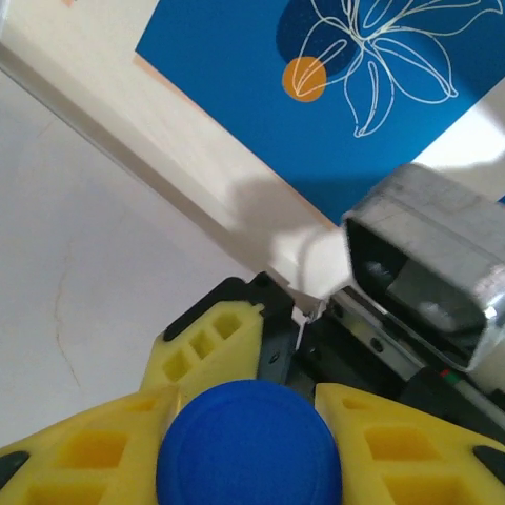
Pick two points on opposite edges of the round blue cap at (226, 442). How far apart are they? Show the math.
Physical size ≈ 2.8 cm
Edge pixels: (163, 442), (334, 442)
Apparent size = 334 - 163 = 171 px
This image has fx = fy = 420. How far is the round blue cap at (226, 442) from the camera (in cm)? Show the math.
Depth = focal length × physical size / apparent size = 420 × 2.8 / 171 = 6.9 cm
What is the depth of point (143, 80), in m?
0.639
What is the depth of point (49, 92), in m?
0.677
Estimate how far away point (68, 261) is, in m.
0.479
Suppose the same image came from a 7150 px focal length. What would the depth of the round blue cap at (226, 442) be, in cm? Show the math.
Depth = focal length × physical size / apparent size = 7150 × 2.8 / 171 = 117.1 cm
